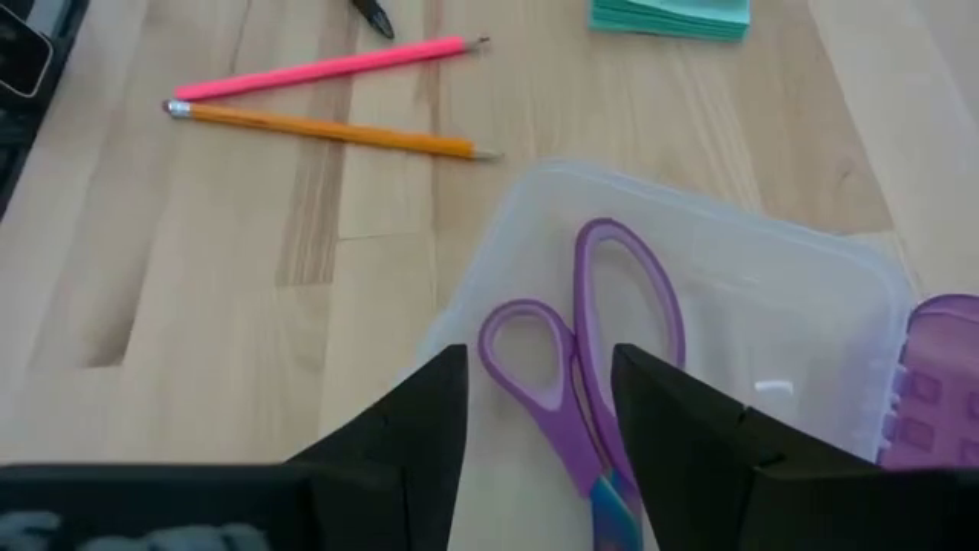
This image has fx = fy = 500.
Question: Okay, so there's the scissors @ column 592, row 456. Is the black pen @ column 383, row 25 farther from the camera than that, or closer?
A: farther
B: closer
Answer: A

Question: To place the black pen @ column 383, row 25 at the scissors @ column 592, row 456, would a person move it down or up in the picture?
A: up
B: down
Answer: B

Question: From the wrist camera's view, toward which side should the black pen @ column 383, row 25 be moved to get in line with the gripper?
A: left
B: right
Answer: B

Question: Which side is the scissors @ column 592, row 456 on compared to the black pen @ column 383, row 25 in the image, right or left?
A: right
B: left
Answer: A

